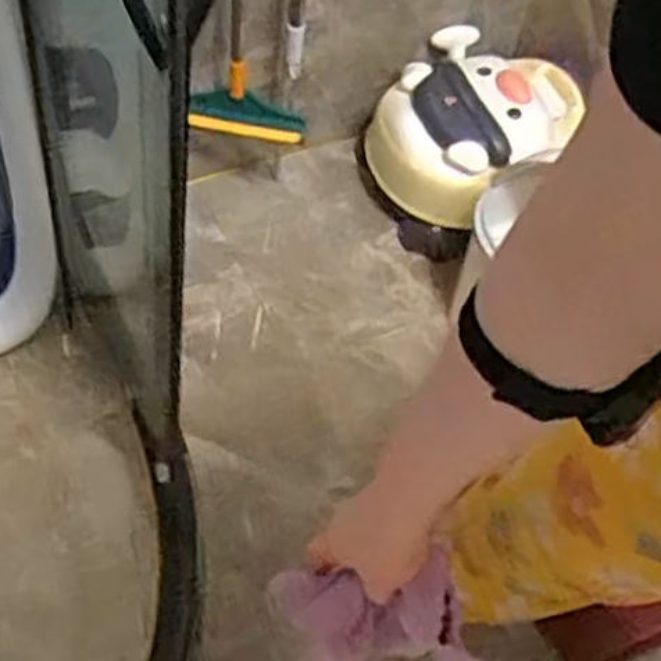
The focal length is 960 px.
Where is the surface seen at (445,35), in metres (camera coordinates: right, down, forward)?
(0.187, -0.493, 1.596)

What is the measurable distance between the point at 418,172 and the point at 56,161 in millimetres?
572

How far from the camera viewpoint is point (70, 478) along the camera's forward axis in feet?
4.344

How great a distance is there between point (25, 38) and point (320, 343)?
0.635 metres

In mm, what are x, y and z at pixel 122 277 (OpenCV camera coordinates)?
(-332, -86, 1493)

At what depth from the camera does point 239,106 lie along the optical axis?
56.18 inches

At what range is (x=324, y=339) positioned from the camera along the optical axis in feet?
4.954

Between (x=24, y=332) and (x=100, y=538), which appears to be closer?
(x=100, y=538)

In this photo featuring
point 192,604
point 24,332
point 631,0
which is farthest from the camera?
point 24,332

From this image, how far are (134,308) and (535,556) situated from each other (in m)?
0.834

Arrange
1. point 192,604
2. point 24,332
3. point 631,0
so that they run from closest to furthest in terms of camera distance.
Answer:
point 631,0 → point 192,604 → point 24,332

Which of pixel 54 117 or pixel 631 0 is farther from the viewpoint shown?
pixel 54 117

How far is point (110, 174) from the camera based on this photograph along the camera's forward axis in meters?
1.499

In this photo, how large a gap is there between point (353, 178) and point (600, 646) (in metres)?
0.848

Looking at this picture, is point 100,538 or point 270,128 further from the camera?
point 270,128

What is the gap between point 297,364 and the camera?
4.826ft

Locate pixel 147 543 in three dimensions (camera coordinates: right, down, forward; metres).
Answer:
(-0.248, 0.283, 1.289)

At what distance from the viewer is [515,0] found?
5.282 ft

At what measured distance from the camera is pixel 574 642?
1.227 metres

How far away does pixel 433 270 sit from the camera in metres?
1.606

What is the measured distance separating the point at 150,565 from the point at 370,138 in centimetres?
77.8

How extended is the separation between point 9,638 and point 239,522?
331 millimetres

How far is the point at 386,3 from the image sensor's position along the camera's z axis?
1.495 metres
